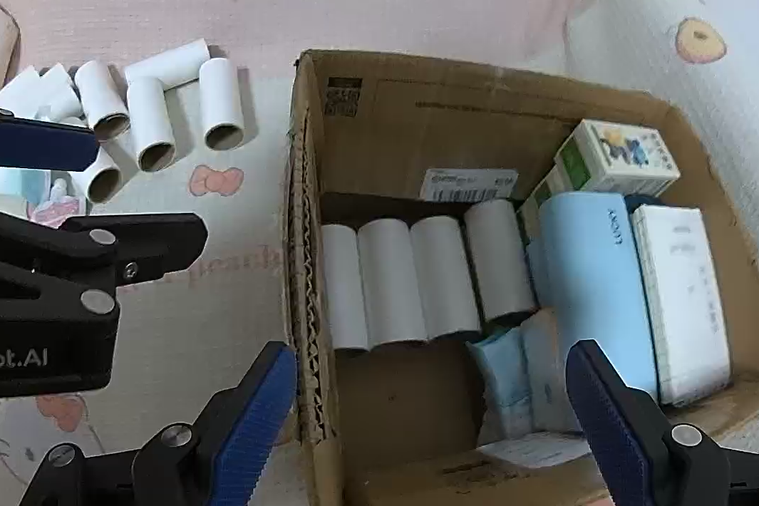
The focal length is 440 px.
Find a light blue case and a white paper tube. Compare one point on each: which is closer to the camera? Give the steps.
Light blue case: at (594, 282), depth ≈ 26.2 cm
White paper tube: at (392, 301), depth ≈ 30.4 cm
Comparison: 26.2 < 30.4
Answer: light blue case
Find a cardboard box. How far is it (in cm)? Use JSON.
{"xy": [353, 169], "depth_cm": 30.9}
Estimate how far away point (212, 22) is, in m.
0.406
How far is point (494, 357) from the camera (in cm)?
29.6
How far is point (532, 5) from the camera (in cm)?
48.8
